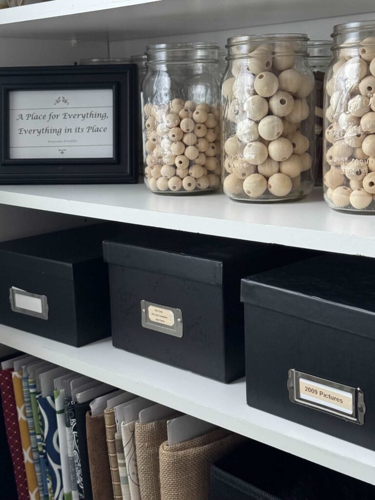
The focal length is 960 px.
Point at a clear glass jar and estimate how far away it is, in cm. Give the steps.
Location: (268, 119)
Endpoints: (268, 35), (268, 200)
Size in the image = 200 - 35 = 165 px
Actual size: about 17.0 cm
Depth = focal length * actual size / size in the image = 960 * 17.0 / 165 = 98.9 cm
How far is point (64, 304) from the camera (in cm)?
119.6
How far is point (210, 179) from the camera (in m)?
1.093
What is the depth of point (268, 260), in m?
1.073
